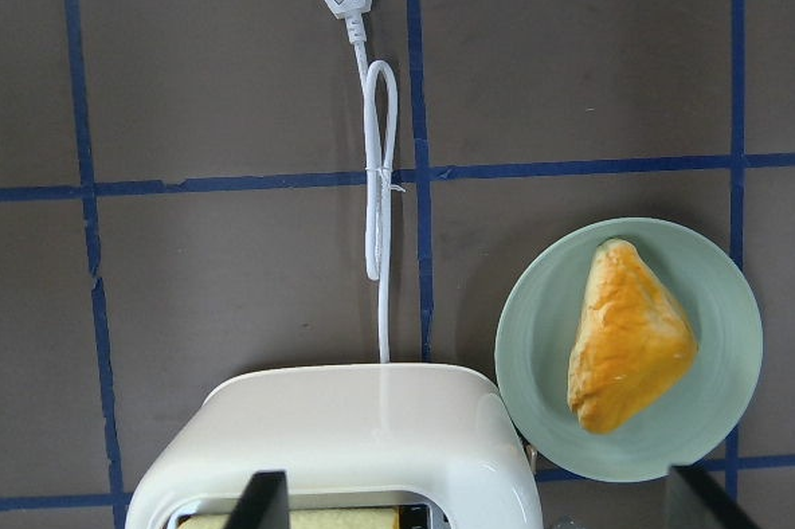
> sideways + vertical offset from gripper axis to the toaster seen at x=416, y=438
left 0.018 meters / down 0.058 meters
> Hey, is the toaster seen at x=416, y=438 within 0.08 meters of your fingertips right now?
no
